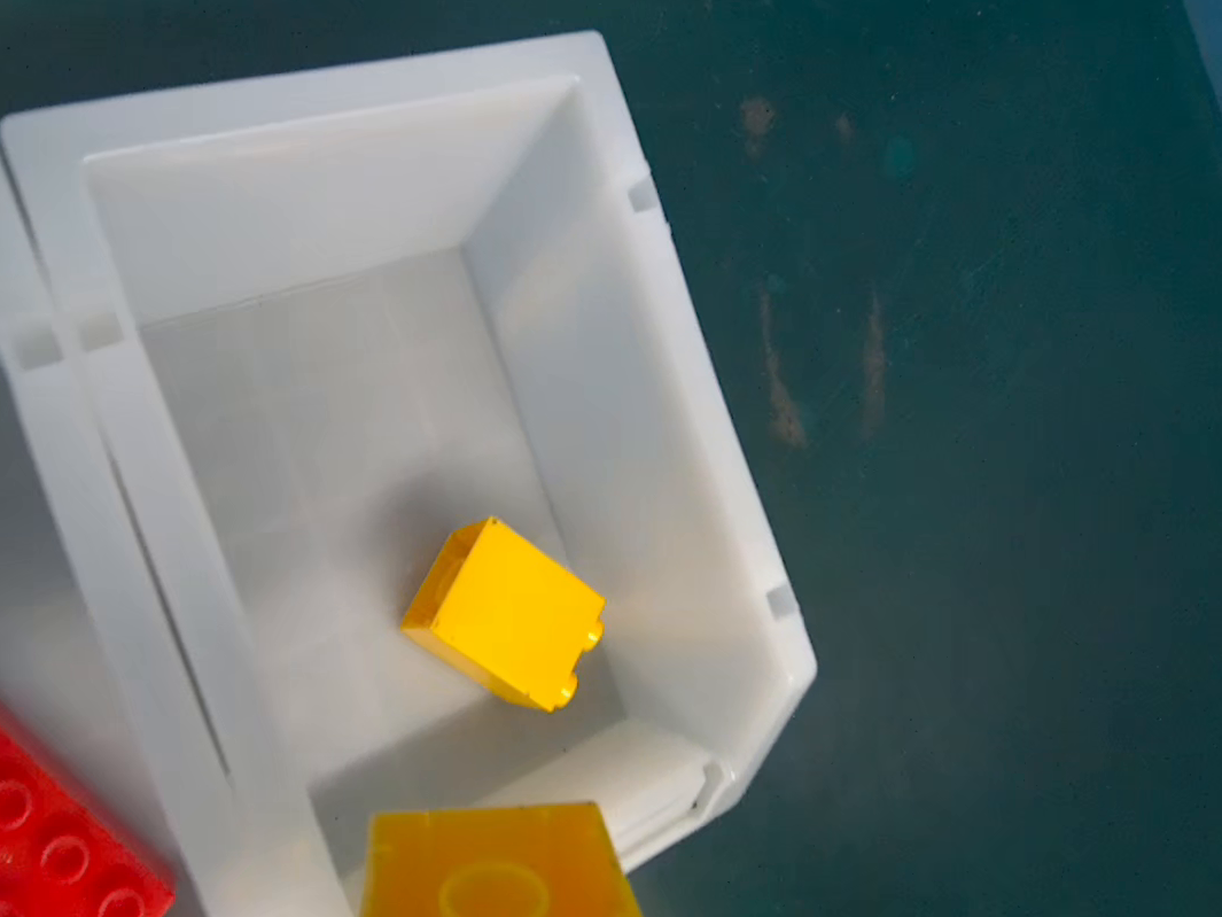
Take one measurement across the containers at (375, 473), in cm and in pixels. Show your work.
Physical span ≈ 11.5 cm
Edges: (165, 545), (709, 360)
Span in pixels = √((709 − 165)² + (545 − 360)²) = 575 px
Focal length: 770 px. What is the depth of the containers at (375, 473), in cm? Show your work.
Depth = focal length × physical span ÷ span in pixels = 770 × 11.5 ÷ 575 = 15.4 cm
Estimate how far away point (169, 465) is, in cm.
12.9
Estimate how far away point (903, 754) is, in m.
0.28
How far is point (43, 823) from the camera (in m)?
0.17
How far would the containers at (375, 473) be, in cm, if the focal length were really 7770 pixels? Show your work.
Depth = focal length × physical span ÷ span in pixels = 7770 × 11.5 ÷ 575 = 155.4 cm
